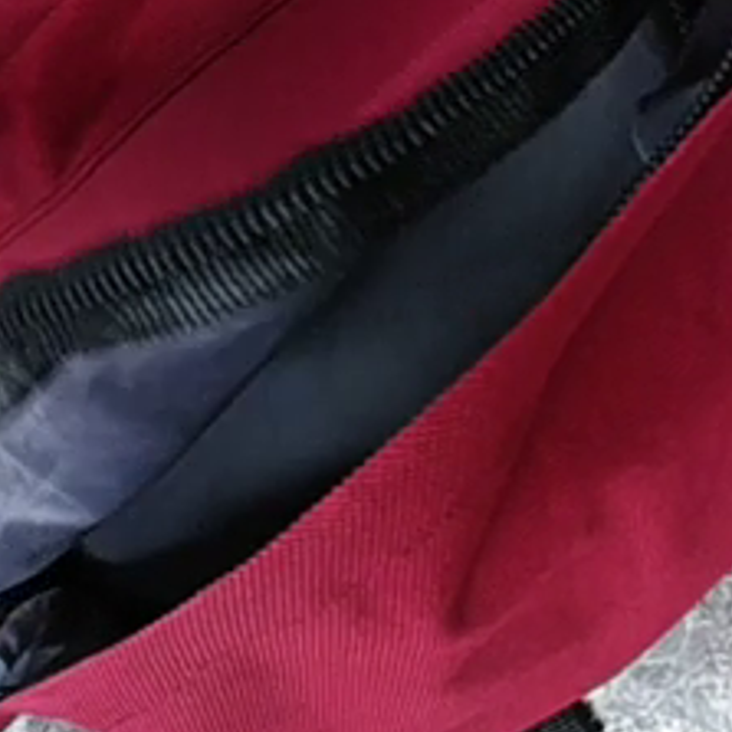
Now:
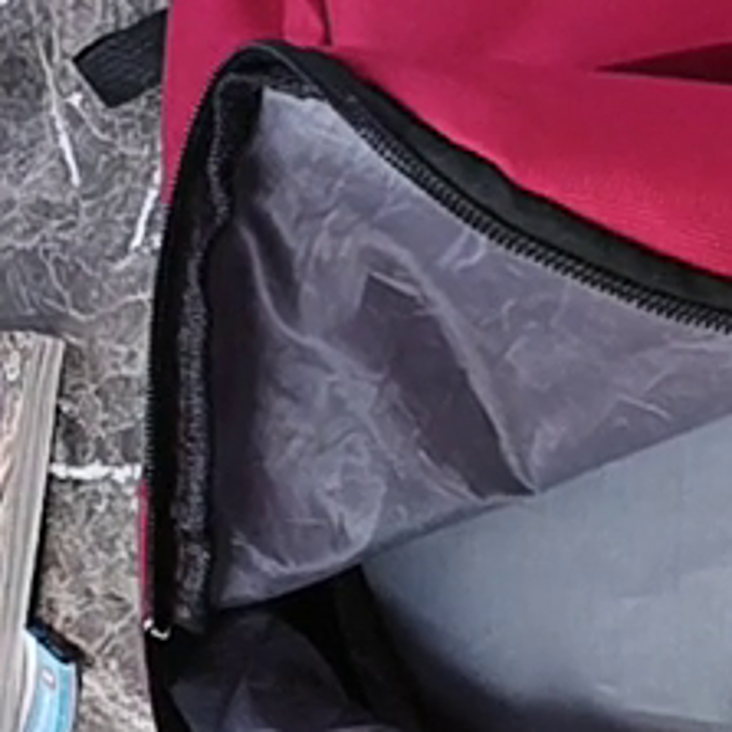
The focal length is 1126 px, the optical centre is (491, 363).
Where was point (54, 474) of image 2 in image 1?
out of view
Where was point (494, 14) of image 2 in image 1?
out of view
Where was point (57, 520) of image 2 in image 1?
out of view
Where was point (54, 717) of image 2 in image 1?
out of view
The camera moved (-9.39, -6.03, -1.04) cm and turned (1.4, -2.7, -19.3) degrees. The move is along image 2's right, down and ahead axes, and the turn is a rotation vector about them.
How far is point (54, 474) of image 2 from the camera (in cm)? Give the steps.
Match in image 1: out of view, so can't triangulate
Depth ~ 44.8 cm
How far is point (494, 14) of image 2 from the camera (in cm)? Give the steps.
Match in image 1: out of view, so can't triangulate
Depth ~ 30.0 cm
